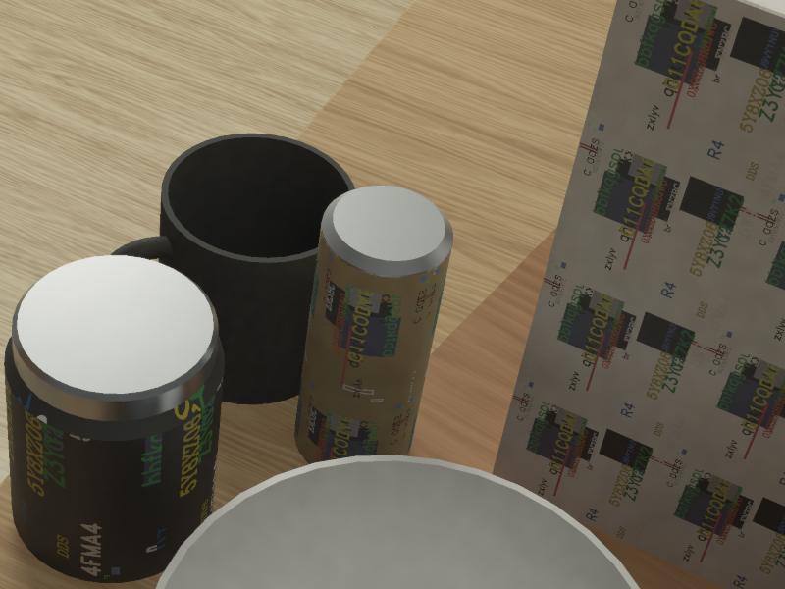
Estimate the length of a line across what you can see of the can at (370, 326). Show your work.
True size ≈ 5.1 cm
Endpoints: (309, 319), (433, 335)
Size in pixels = √((433 - 309)² + (335 - 319)²) = 125 px
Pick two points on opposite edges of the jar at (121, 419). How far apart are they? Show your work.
True size ≈ 8.1 cm
Endpoints: (7, 419), (220, 419)
Size in pixels = 220 - 7 = 213 px
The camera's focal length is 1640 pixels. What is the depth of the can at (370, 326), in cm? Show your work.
Depth = focal length × true size / size in pixels = 1640 × 5.1 / 125 = 66.9 cm
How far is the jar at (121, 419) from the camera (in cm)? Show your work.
Depth = focal length × true size / size in pixels = 1640 × 8.1 / 213 = 62.4 cm
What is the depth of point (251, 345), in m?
0.725
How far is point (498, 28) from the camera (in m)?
0.996
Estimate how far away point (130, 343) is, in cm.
61.4
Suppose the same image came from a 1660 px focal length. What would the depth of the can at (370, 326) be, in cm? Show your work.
Depth = focal length × true size / size in pixels = 1660 × 5.1 / 125 = 67.7 cm
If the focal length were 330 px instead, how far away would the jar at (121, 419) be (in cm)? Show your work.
Depth = focal length × true size / size in pixels = 330 × 8.1 / 213 = 12.5 cm
